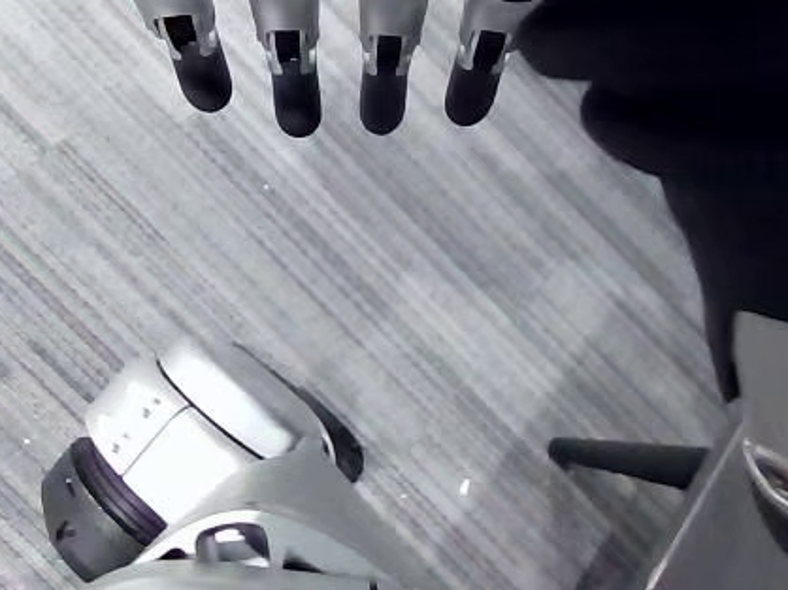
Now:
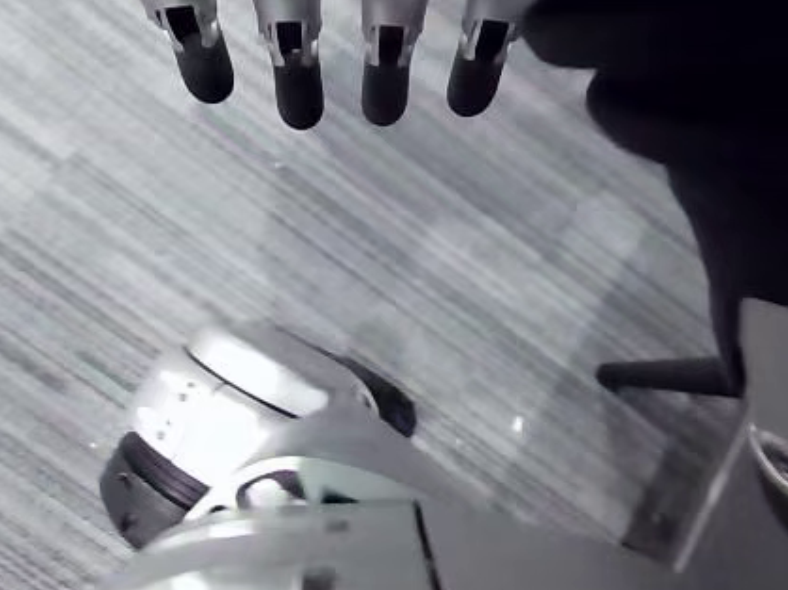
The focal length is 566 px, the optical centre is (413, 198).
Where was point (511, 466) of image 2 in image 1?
[452, 530]
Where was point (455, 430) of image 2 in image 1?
[401, 484]
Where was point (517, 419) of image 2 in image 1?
[465, 482]
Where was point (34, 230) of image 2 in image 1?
[8, 211]
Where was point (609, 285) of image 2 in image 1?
[571, 359]
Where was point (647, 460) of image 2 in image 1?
[587, 544]
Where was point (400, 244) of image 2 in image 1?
[374, 284]
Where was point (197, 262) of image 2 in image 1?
[167, 270]
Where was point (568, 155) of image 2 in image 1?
[551, 223]
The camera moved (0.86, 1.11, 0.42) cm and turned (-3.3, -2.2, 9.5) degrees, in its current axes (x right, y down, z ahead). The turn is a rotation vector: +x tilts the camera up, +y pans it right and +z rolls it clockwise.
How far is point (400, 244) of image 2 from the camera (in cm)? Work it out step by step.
Match in image 1: (374, 284)
Lens distortion: small
Corrected for the turn = (374, 284) rotated by (3.3, 2.2, -9.5) degrees = (408, 254)
Shift in y = 254 - 244 = 10 px
Pixels from centre = 254 - 198 = 56 px
Depth = (focal length · move down - pixels from centre · move ahead) / shift = (566 · 1.11 - 56 · 0.42) / 10 = (628.26 - 23.52) / 10 = 604.74 / 10 = 60.5 cm
